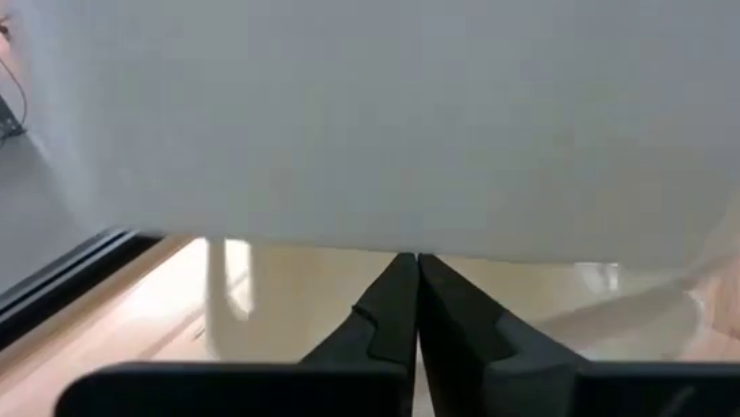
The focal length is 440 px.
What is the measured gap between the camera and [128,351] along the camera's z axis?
291mm

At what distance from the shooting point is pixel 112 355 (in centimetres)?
29.0

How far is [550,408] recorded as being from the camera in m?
0.042

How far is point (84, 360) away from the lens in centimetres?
28.8

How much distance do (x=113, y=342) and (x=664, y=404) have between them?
0.335m

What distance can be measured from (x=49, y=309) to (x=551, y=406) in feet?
1.220

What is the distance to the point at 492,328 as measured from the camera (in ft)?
0.220

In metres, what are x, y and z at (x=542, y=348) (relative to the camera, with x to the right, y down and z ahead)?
(0.024, 0.020, 0.061)

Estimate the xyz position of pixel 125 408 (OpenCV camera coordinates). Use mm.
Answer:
(-19, 15, 35)

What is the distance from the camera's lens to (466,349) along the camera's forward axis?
0.064 m

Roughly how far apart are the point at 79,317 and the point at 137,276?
4.5 cm

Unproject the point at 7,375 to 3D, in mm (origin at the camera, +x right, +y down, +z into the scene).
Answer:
(-230, 106, 285)

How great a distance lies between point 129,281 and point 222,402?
13.85 inches

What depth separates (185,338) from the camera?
295 millimetres

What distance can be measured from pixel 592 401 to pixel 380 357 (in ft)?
0.095

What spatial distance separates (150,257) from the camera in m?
0.358

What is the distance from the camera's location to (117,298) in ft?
1.073
